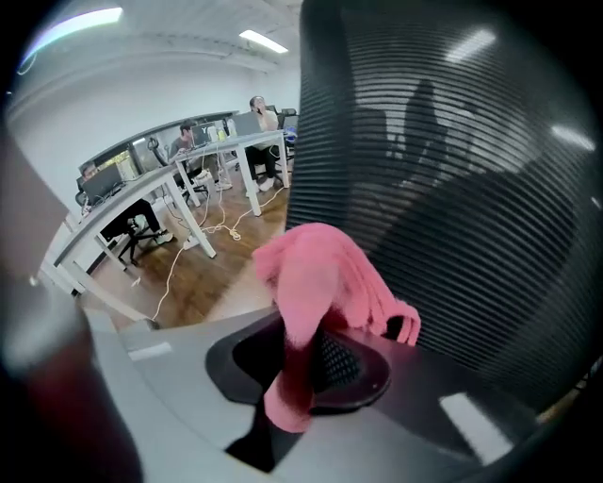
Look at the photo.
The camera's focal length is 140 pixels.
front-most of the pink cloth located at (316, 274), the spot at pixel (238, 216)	The pink cloth located at (316, 274).
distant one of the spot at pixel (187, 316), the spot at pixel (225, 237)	The spot at pixel (225, 237).
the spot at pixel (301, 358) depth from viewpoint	82 mm.
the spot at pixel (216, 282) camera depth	883 mm.
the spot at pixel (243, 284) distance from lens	872 mm.
